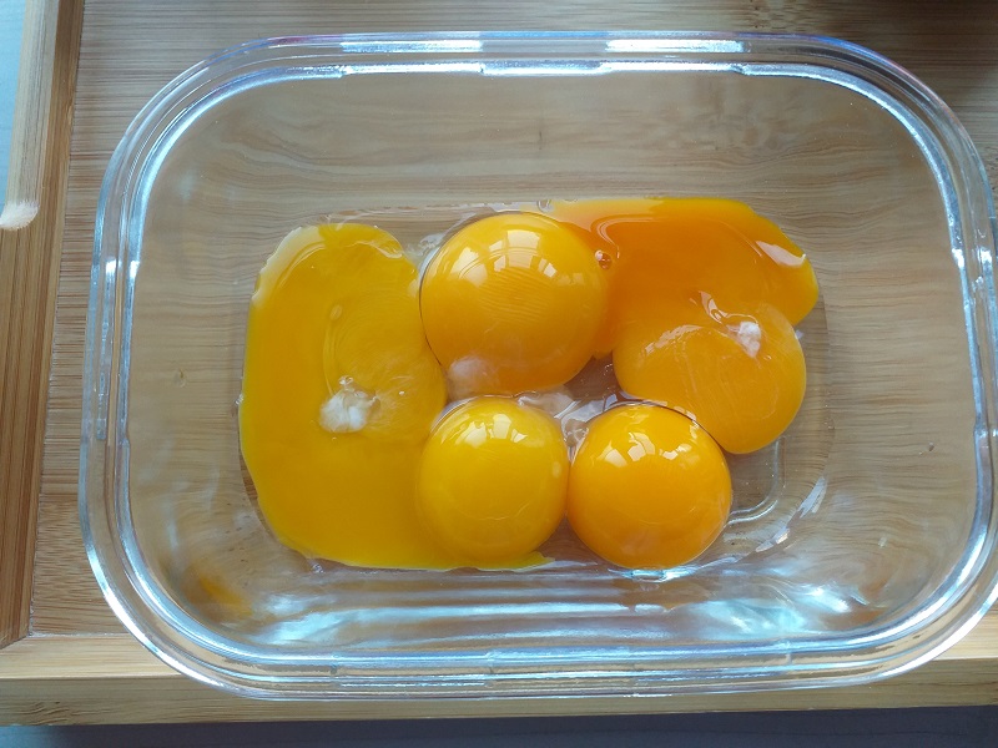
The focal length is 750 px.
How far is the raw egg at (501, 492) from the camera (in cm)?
18.0
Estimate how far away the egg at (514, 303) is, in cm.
19.0
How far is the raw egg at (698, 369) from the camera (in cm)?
18.9
